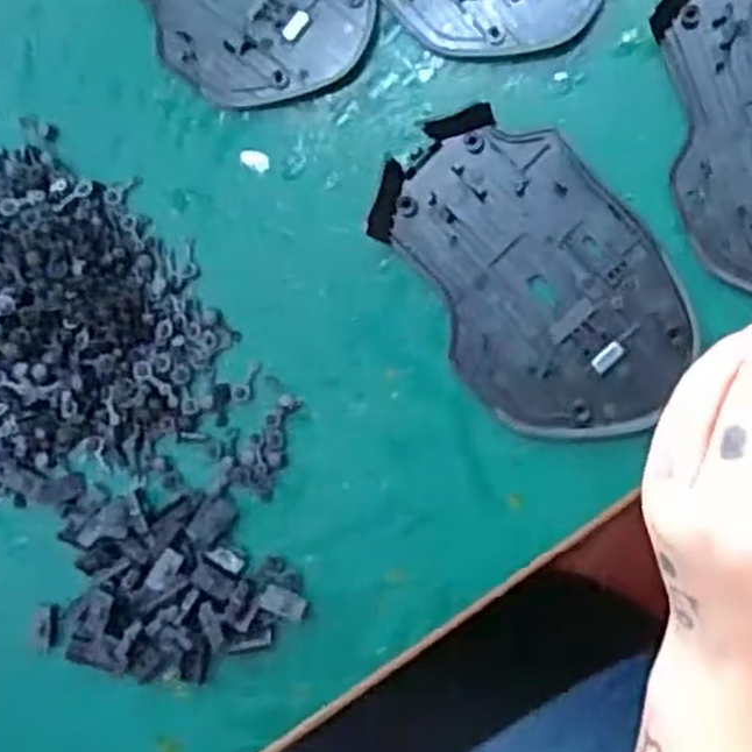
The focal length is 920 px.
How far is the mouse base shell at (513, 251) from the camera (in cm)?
29.9
